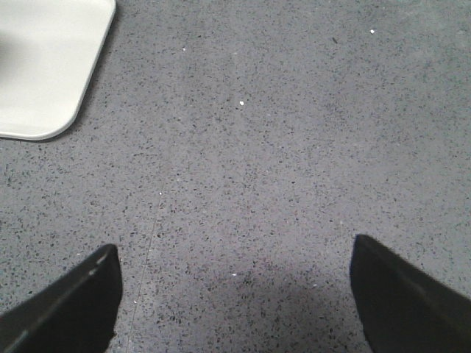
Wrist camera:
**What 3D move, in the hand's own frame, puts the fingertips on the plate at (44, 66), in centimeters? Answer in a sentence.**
That's 20.3 cm to the left, 3.6 cm up and 29.7 cm forward.

